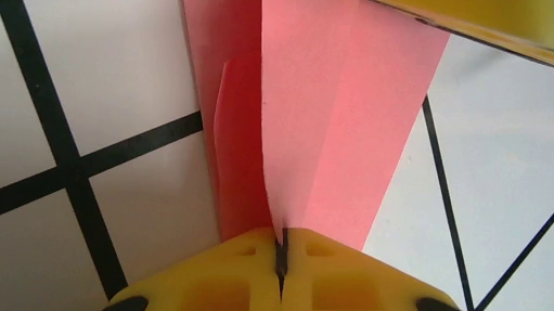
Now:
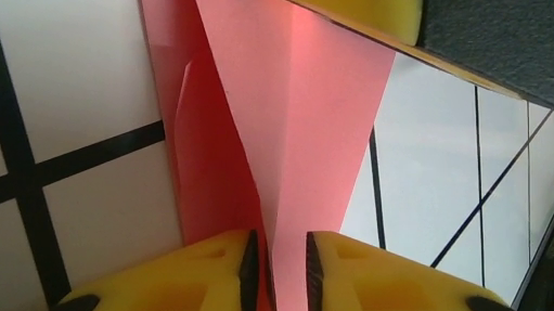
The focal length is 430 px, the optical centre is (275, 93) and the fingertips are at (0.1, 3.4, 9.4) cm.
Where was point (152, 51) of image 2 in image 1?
[192, 51]
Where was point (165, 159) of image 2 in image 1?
[202, 151]
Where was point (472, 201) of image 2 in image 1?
out of view
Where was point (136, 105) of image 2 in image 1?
[174, 100]
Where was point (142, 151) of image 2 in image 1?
[179, 142]
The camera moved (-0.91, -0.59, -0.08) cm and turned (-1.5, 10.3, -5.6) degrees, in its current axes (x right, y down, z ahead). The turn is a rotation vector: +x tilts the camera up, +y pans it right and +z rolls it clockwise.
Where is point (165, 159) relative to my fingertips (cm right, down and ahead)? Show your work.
In image 1: (202, 151)
Lens distortion: small
Corrected for the turn = (202, 151) rotated by (1.5, -10.3, 5.6) degrees = (114, 131)
Disparity in x = 114 - 165 = -51 px
Pixels from centre = 114 - 275 = -161 px
Depth = (focal length * move right - pixels from centre * move ahead) / disparity = (430 * (-0.91) - (-161) * (-0.08)) / (-51) = (-391.3 - 12.88) / (-51) = -404.18 / (-51) = 7.9 cm
Right of the camera = (x - centre x) * depth / focal length = (165 - 275) * 7.9 / 430 = -2.0 cm
Down from the camera = (y - centre y) * depth / focal length = (159 - 93) * 7.9 / 430 = 1.2 cm
From the fingertips = (right, down, depth) - fingertips = (-2.0, 1.2, 7.9) - (0.1, 3.4, 9.4) = (-2.1, -2.2, -1.5) cm
Would the fingertips close on that exact spot? no
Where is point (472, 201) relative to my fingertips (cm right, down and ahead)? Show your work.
In image 1: out of view, so can't triangulate
Estimated depth ≈ 21.7 cm
Right of the camera = (x - centre x) * depth / focal length = (472 - 275) * 21.7 / 430 = 9.9 cm
Down from the camera = (y - centre y) * depth / focal length = (201 - 93) * 21.7 / 430 = 5.5 cm
From the fingertips = (right, down, depth) - fingertips = (9.9, 5.5, 21.7) - (0.1, 3.4, 9.4) = (9.8, 2.1, 12.3) cm
Would the fingertips close on that exact spot? no
